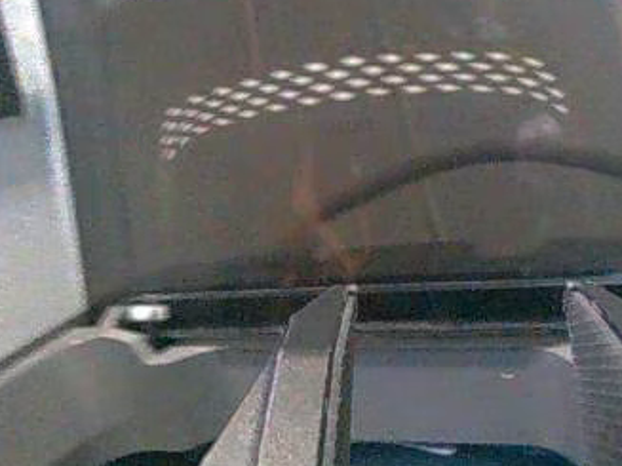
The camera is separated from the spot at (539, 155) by 16.3in.
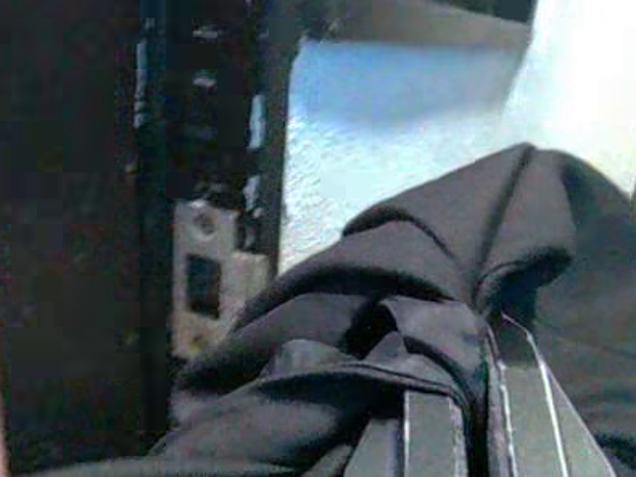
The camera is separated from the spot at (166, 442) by 3.8in.
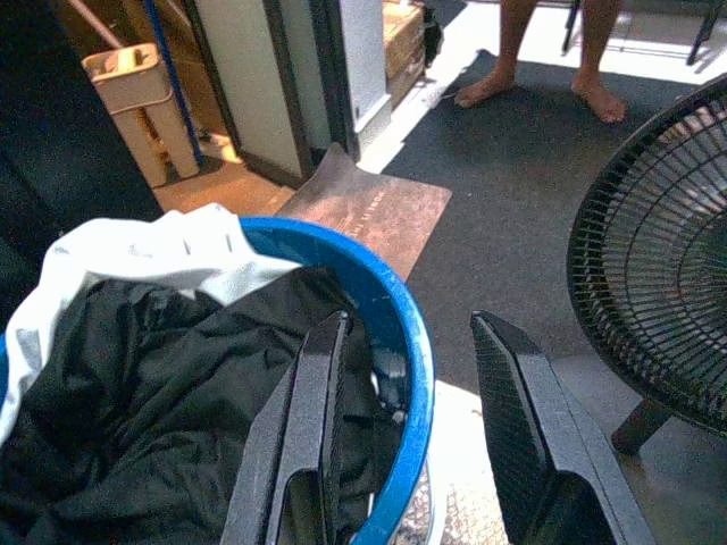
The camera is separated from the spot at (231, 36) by 37.9in.
